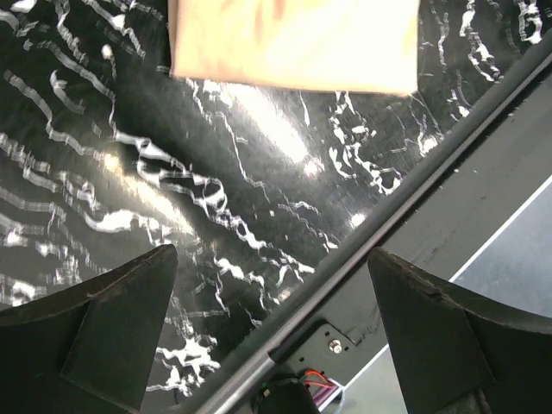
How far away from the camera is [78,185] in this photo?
0.246 meters

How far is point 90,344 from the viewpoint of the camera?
78 millimetres

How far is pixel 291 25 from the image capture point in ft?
0.715

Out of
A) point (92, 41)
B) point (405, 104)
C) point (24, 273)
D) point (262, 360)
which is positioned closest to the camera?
point (92, 41)

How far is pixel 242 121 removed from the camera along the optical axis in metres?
0.270

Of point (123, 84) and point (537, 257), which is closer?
point (123, 84)

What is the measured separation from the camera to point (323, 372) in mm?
398

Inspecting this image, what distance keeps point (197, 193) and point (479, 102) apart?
30.0 cm

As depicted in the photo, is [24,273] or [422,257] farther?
[422,257]

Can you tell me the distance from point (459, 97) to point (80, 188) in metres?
0.353

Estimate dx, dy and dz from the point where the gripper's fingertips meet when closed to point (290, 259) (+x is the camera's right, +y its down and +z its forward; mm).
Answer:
(15, 29, 182)

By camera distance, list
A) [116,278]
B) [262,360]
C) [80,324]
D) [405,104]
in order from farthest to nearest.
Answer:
[262,360]
[405,104]
[116,278]
[80,324]

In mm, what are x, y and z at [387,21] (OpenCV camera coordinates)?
(79, -134, 238)

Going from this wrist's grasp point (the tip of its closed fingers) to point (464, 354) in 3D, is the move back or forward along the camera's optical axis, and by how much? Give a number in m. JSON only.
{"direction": "back", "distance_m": 0.072}

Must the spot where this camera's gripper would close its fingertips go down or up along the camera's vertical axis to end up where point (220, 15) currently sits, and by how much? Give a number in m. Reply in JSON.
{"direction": "up", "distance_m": 0.138}

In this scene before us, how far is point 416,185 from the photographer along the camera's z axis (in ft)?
1.168

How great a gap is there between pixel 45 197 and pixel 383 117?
0.287 m

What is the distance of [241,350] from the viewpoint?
35.6cm

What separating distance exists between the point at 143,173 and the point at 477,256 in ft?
1.317

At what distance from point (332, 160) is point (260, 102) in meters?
0.086

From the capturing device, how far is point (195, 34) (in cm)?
20.6

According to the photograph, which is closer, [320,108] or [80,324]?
[80,324]

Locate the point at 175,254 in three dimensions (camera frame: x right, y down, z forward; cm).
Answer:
(-4.4, 1.9, 14.5)

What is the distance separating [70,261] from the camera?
262mm

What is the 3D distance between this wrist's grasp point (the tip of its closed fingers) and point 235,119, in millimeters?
153

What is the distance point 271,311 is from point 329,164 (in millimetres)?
160

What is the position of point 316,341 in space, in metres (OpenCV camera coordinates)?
(0.044, 0.147, 0.376)
